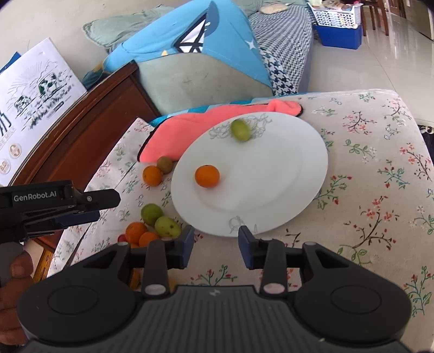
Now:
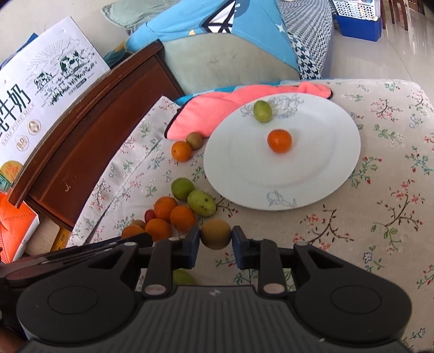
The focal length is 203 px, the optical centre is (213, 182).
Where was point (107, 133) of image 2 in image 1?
[83, 156]
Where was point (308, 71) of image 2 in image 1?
[282, 85]
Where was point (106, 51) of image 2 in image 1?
[86, 71]
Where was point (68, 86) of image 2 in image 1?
[47, 109]
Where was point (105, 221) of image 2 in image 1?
[84, 244]
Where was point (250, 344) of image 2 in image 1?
on the gripper
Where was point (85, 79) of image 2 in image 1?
[62, 102]
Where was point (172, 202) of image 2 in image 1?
[142, 228]
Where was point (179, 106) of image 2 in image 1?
[153, 128]
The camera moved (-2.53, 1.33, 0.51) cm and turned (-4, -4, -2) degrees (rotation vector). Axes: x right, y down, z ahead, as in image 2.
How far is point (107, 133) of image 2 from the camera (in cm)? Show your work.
Match in image 1: (83, 156)
Lens distortion: too large to triangulate
Depth by eye: about 37.5 cm
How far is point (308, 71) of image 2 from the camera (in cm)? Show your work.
Match in image 1: (282, 85)
Lens distortion: too large to triangulate
Depth by eye: about 41.4 cm
